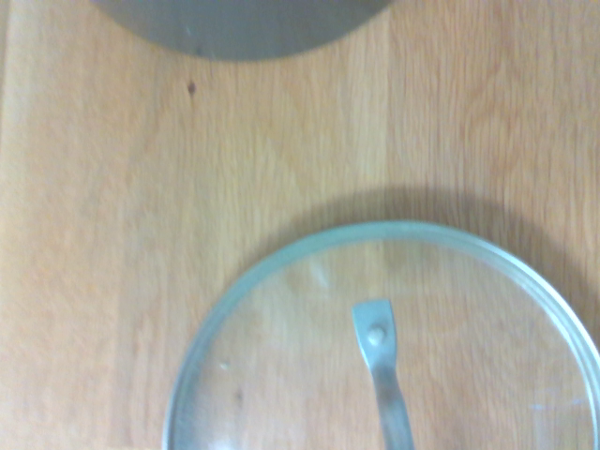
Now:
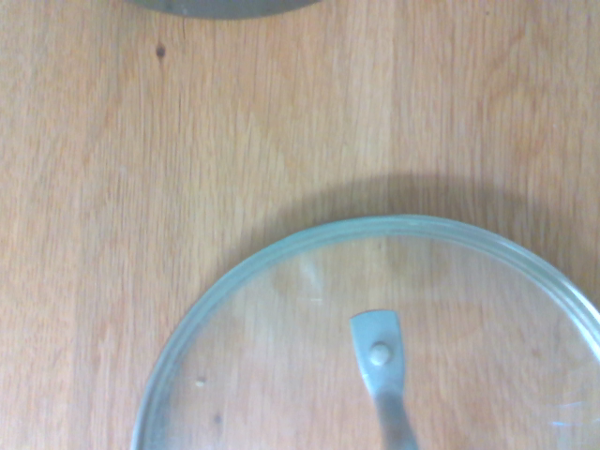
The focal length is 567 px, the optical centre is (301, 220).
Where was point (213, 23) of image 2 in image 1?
[235, 64]
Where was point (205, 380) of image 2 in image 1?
[229, 362]
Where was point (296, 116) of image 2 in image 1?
[305, 139]
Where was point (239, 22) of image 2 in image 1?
[257, 62]
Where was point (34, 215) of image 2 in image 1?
[84, 225]
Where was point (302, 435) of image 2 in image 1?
[313, 412]
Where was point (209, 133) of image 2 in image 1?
[232, 154]
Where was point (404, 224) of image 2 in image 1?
[398, 229]
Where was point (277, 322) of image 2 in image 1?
[291, 314]
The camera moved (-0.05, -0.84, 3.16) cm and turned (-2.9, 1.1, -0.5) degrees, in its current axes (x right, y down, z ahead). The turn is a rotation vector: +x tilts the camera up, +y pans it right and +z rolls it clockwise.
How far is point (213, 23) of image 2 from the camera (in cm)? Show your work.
Same point in image 1: (235, 64)
Lens distortion: small
Corrected for the turn = (235, 64) rotated by (2.9, -1.1, 0.5) degrees = (224, 32)
Disparity in x = 224 - 213 = 11 px
Pixels from centre = 224 - 301 = -77 px
Depth = (focal length × move right - pixels from centre × move ahead) / disparity = (567 × (-0.05) - (-77) × 3.16) / 11 = (-28.35 - (-243.32)) / 11 = 214.97 / 11 = 19.5 cm
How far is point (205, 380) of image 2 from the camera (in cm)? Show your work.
Same point in image 1: (229, 362)
Lens distortion: small
Corrected for the turn = (229, 362) rotated by (2.9, -1.1, 0.5) degrees = (218, 332)
Disparity in y = 332 - 380 = -48 px
Pixels from centre = 332 - 220 = 112 px
Depth = (focal length × move down - pixels from centre × move ahead) / disparity = (567 × (-0.84) - 112 × 3.16) / (-48) = (-476.28 - 353.92) / (-48) = -830.2 / (-48) = 17.3 cm
